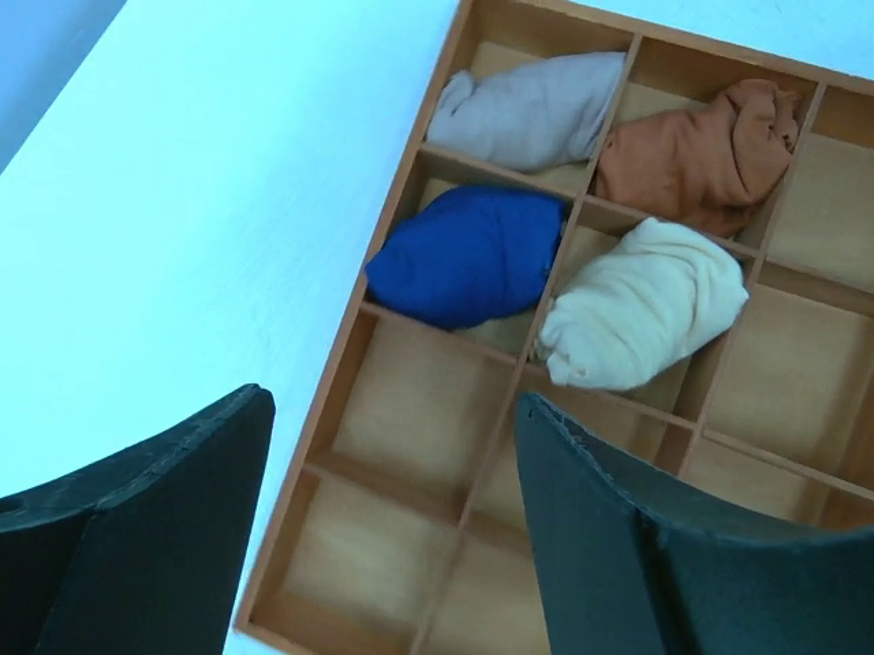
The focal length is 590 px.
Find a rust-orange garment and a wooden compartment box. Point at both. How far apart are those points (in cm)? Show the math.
Rust-orange garment: at (693, 163), depth ≈ 27.5 cm
Wooden compartment box: at (790, 416), depth ≈ 30.0 cm
Gap across the image ≈ 13.8 cm
Depth gap = 30.0 − 27.5 = 2.5 cm
Distance = √(gap across the image² + depth gap²) = √(13.8² + 2.5²) = 14.0 cm
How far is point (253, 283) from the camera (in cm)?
34.9
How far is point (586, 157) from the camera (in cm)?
30.3
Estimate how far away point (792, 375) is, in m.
0.30
